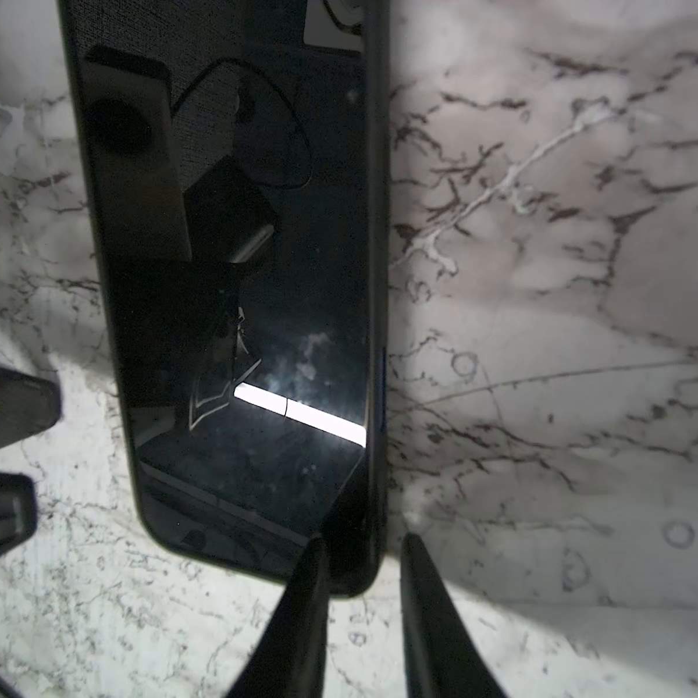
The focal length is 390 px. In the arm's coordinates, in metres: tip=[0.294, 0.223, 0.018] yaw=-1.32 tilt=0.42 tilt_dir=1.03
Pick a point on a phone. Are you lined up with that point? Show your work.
Phone: at (231, 98)
Spot straight below the gripper: (366, 554)
Gap right in the picture ≈ -0.028 m
Gap up in the picture ≈ 0.099 m
Picture right, in the arm's axes = (cos(yaw), sin(yaw)) = (cos(-1.32), sin(-1.32)) = (0.248, -0.969)
Picture up, in the arm's axes = (-sin(yaw), cos(yaw)) = (0.969, 0.248)
Move = gap right · picture right + gap up · picture up = -0.028 · (0.248, -0.969) + 0.099 · (0.969, 0.248) = (0.089, 0.052) m
New position = tip + move = (0.294, 0.223) + (0.089, 0.052) = (0.383, 0.275) m
Length of the move = √(0.089² + 0.052²) = 0.103 m
Lined up (within 0.02 m)? 0.103 ≥ 0.02, so no
